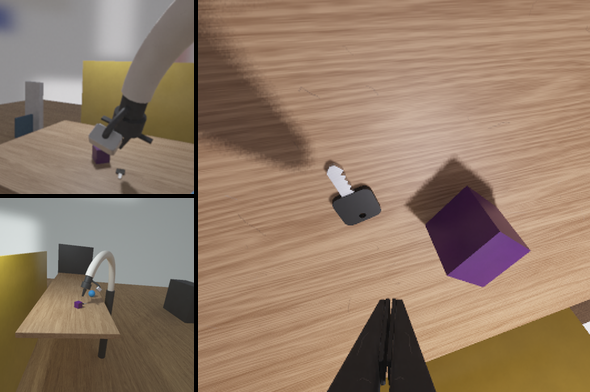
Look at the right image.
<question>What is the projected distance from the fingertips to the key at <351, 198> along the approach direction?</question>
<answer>The key at <351, 198> is 4.8 centimeters ahead.</answer>
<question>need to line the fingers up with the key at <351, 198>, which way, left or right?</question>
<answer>I'd say left.</answer>
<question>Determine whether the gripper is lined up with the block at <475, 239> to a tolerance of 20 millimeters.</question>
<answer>no</answer>
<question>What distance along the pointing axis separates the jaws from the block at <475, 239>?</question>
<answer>4.2 centimeters more.</answer>
